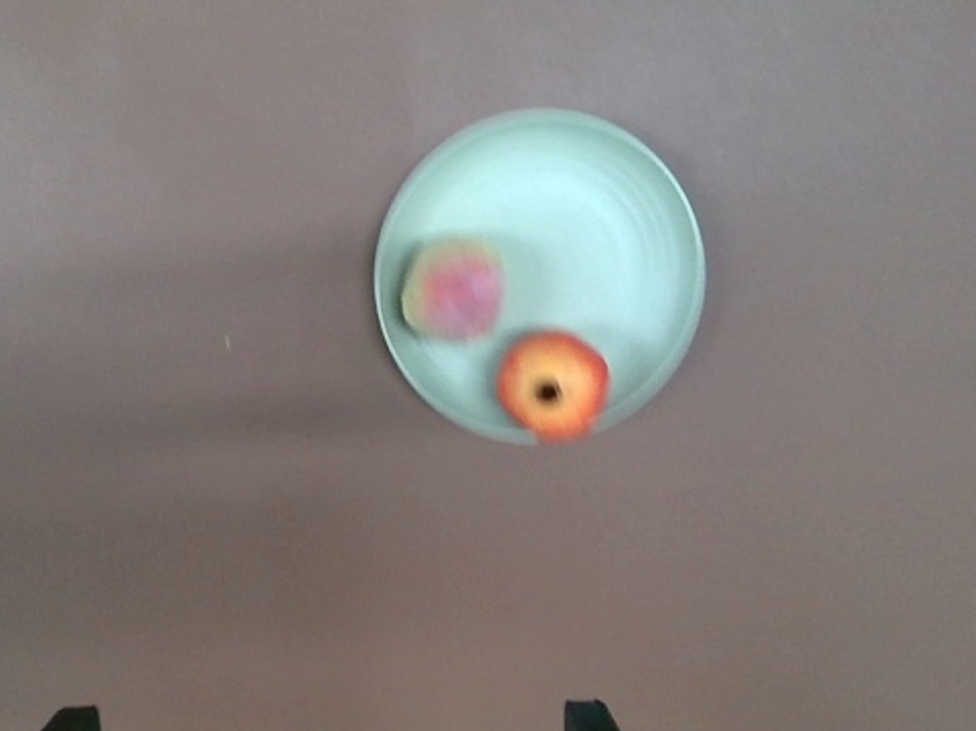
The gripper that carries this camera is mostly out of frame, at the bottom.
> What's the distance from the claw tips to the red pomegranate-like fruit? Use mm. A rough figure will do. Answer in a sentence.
Distance from the claw tips to the red pomegranate-like fruit is estimated at 419 mm.
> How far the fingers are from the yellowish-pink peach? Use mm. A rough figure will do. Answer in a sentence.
Measured from the fingertips, the yellowish-pink peach is 418 mm away.
